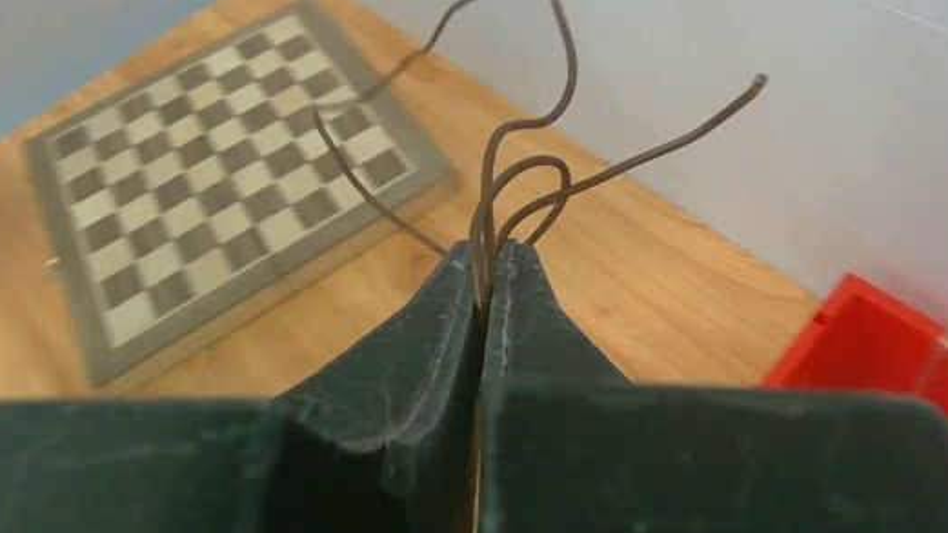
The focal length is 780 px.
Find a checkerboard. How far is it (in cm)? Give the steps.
Pixel: (197, 195)
Edge pixels: (58, 269), (391, 99)
Size in the image = √((391 − 58)² + (269 − 99)²) = 374 px
Actual size ≈ 28.8 cm
Distance = focal length × actual size ÷ size in the image = 780 × 28.8 ÷ 374 = 60.1 cm
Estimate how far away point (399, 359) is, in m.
0.087
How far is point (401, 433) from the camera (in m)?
0.061
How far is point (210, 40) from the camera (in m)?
0.783
